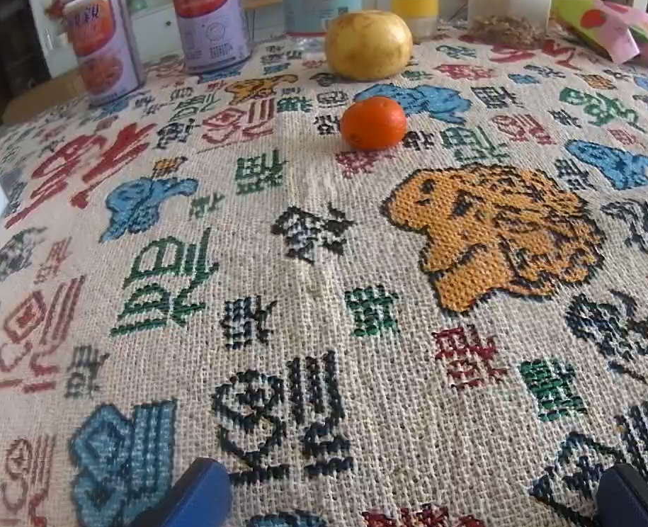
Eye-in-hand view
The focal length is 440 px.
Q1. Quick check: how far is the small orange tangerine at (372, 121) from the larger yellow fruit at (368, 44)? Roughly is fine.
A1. 10 centimeters

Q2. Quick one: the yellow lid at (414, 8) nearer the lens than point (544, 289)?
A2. no

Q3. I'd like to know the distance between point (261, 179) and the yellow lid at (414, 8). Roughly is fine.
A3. 27 centimeters

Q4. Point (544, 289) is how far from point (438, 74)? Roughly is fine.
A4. 22 centimeters

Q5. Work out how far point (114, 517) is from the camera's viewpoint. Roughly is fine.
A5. 10 centimeters

